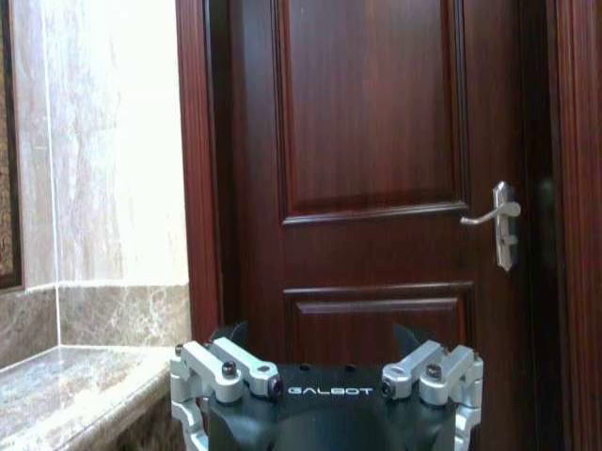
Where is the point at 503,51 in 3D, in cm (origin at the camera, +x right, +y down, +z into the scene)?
(42.6, -28.6, 64.4)

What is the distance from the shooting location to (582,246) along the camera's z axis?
1.725 ft

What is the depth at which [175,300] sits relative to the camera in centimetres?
68.4

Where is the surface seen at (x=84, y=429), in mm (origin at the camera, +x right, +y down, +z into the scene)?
(-307, 210, 427)

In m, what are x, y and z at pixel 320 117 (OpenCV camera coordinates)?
(0.040, -0.199, 0.724)

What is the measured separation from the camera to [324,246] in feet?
2.386

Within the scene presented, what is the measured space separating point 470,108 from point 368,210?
275mm

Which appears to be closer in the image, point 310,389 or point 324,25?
point 310,389

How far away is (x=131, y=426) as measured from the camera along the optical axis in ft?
1.745

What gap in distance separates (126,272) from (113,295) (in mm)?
49

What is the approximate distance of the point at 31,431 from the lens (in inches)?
16.89

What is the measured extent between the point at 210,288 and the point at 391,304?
408 mm

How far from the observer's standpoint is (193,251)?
26.68 inches

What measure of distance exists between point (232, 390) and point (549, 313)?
0.672m

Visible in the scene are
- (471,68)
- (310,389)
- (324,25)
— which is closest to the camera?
(310,389)

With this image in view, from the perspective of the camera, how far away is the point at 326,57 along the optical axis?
28.26 inches

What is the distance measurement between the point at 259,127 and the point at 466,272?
540 mm

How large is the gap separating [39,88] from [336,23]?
2.458 ft

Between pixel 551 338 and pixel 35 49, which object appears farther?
pixel 35 49

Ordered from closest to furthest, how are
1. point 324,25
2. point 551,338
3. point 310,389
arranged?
point 310,389, point 551,338, point 324,25

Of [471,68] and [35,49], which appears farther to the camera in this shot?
[35,49]

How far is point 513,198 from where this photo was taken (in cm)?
64.1

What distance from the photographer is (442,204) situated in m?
0.676
